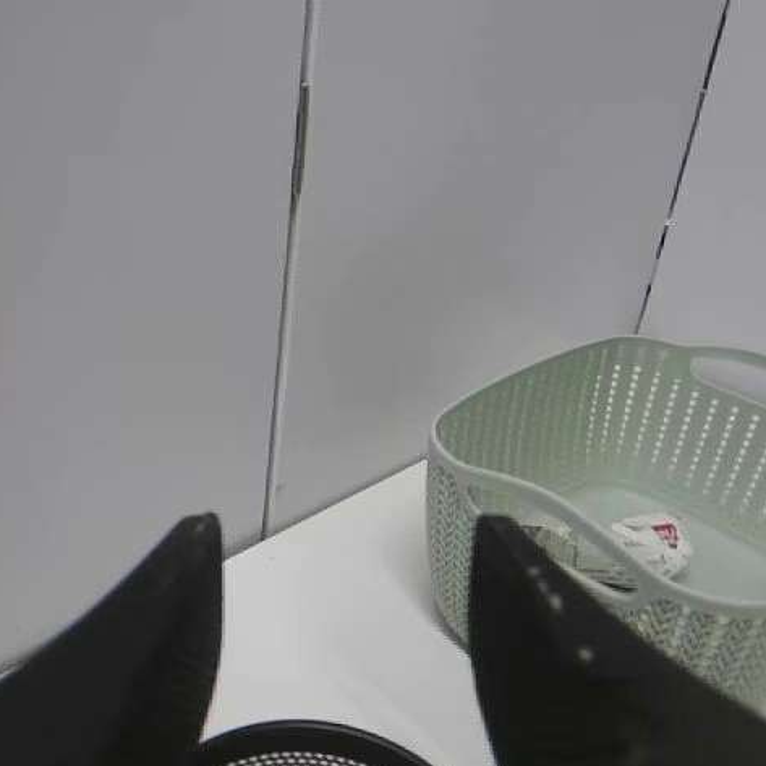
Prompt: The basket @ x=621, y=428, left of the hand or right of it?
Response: Right

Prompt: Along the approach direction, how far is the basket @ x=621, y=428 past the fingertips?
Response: 33.2 centimeters

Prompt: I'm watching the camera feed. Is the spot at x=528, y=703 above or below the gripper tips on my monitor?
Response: Below

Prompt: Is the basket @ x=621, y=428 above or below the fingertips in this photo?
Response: Above

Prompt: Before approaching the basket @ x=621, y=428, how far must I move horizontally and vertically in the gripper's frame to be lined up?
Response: Right 17.0 centimeters, down 13.4 centimeters

